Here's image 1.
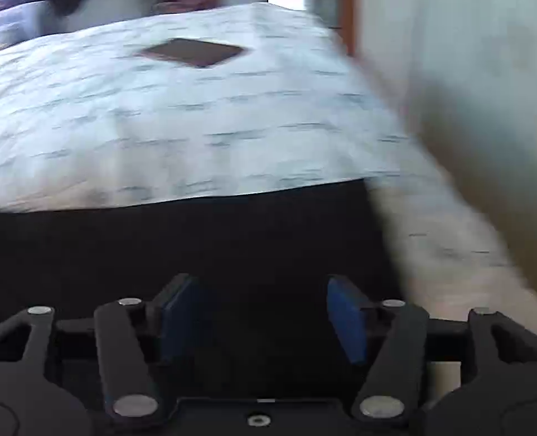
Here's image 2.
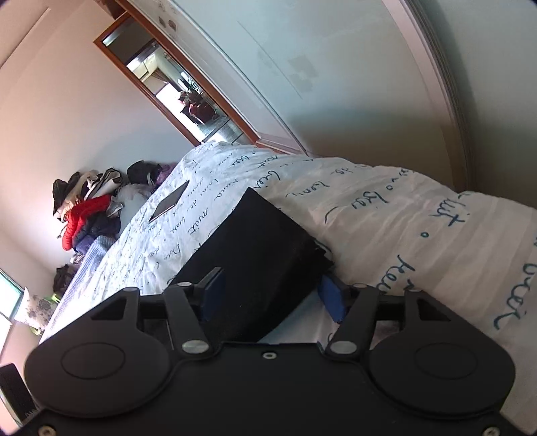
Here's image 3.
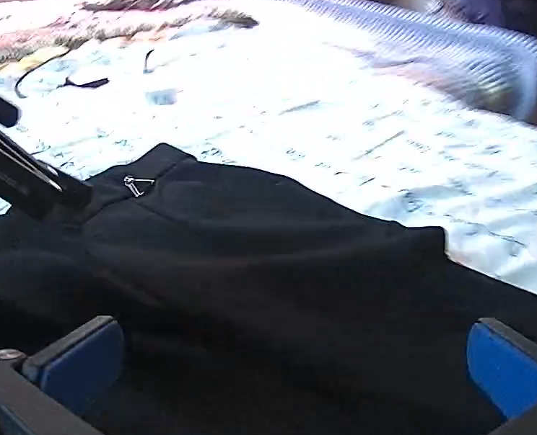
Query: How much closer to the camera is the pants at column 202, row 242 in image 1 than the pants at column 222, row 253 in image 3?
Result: 0.182 m
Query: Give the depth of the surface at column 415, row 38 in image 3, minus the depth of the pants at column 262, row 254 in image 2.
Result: 1.133 m
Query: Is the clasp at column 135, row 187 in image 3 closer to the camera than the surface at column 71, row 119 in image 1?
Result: No
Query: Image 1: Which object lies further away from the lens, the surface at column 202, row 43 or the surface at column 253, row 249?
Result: The surface at column 202, row 43
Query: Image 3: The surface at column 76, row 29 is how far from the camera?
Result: 1.120 m
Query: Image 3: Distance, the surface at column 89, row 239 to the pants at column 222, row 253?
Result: 0.100 m
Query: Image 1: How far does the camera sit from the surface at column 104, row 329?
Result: 0.080 m
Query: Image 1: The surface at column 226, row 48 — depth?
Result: 0.484 m
